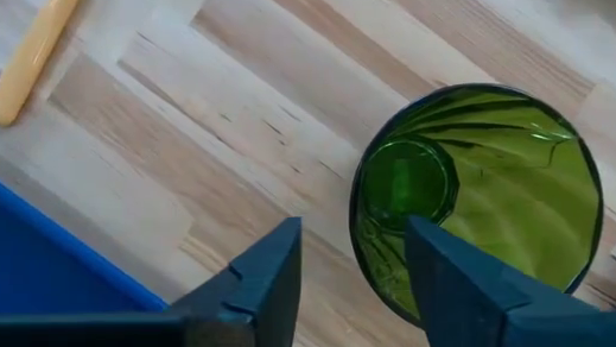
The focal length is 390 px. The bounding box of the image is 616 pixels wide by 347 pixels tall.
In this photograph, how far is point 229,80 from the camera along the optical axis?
0.792 feet

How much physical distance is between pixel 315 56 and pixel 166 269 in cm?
16.4

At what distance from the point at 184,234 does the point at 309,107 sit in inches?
4.44

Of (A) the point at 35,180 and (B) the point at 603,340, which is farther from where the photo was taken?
(A) the point at 35,180

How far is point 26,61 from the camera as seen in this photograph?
23.5 cm

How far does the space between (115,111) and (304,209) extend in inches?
5.25

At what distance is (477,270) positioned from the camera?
0.072 m

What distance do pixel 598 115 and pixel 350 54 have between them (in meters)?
0.166

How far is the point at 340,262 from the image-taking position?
248mm

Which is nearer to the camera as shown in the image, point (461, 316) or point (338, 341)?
point (461, 316)

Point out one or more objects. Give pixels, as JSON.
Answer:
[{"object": "cup", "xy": [475, 201]}]

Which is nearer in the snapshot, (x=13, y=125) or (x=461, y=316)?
(x=461, y=316)

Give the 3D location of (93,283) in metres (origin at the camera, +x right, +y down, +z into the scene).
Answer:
(-0.135, 0.069, 0.248)

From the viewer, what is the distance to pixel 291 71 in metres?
0.241

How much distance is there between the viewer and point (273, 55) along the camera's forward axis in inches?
9.45

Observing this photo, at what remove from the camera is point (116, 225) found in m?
0.248

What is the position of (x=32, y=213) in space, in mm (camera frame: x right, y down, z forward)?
(-160, 23, 229)

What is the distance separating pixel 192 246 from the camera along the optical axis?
0.248 meters
